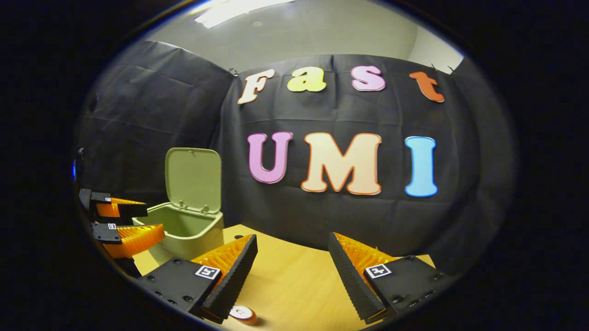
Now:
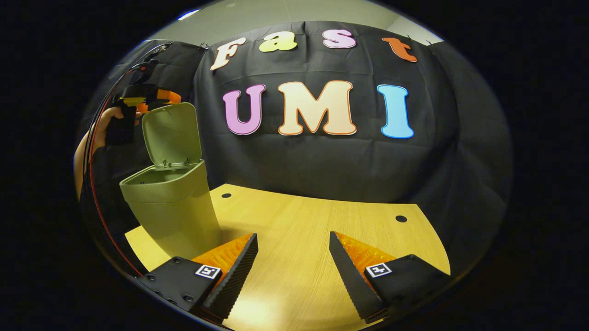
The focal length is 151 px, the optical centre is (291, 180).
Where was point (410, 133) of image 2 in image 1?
[434, 190]
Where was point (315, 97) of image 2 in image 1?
[342, 153]
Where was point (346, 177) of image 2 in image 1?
[364, 236]
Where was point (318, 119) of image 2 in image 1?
[343, 177]
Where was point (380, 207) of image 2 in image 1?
hidden
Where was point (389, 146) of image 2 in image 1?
[411, 205]
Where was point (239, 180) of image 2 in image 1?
[256, 226]
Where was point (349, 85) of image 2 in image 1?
[378, 139]
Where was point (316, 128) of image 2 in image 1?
[340, 187]
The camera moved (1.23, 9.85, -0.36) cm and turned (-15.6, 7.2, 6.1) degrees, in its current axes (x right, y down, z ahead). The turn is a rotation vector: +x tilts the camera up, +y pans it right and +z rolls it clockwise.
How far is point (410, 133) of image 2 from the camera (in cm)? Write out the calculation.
Same point in image 1: (434, 190)
Lens distortion: too large to triangulate
Depth ≈ 48.5 cm
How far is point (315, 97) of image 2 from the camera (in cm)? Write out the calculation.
Same point in image 1: (342, 153)
Lens distortion: too large to triangulate
Depth ≈ 56.6 cm
